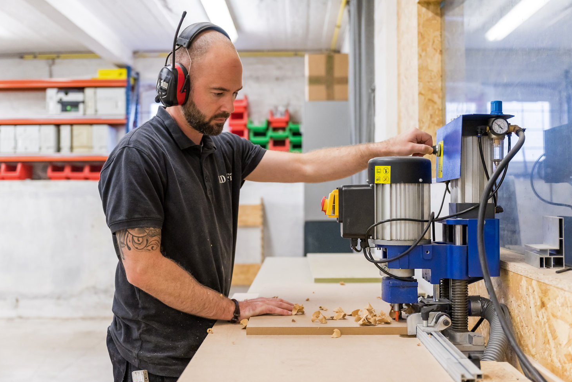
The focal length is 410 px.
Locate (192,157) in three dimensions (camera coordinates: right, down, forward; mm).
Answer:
(-300, -106, 1317)

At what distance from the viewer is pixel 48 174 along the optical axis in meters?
5.44

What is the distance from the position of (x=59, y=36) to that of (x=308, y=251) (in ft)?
13.8

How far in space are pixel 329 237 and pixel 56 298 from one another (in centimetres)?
311

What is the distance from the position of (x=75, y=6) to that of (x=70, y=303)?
3.15m

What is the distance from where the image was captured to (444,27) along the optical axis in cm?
181

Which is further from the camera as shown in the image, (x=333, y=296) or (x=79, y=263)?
(x=79, y=263)

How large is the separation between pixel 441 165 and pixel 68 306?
4653 mm

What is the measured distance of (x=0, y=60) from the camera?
5.91 m

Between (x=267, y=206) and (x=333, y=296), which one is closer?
(x=333, y=296)

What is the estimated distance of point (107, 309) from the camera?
4559 mm

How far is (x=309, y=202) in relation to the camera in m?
4.63

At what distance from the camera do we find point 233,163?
1.54m

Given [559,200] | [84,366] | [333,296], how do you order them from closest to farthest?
1. [559,200]
2. [333,296]
3. [84,366]

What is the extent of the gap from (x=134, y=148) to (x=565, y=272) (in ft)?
3.53

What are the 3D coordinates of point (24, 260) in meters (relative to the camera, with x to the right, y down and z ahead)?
(-2.88, 0.77, 4.53)

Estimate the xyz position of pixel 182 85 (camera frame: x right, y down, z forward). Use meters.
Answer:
(-0.31, -0.31, 1.22)

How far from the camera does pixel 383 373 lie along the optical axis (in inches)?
30.3

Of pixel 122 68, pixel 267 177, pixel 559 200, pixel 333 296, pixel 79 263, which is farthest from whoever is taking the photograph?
pixel 122 68

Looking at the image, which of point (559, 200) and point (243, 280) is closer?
point (559, 200)

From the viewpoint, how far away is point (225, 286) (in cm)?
138

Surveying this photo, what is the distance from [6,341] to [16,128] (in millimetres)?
2785

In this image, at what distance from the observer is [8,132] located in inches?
208
